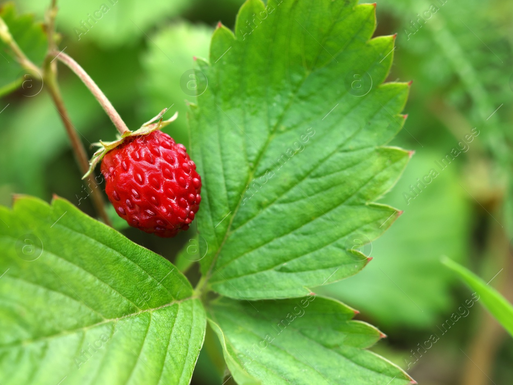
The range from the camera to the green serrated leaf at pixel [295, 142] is 9 centimetres.
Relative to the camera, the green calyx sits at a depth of 8 centimetres.
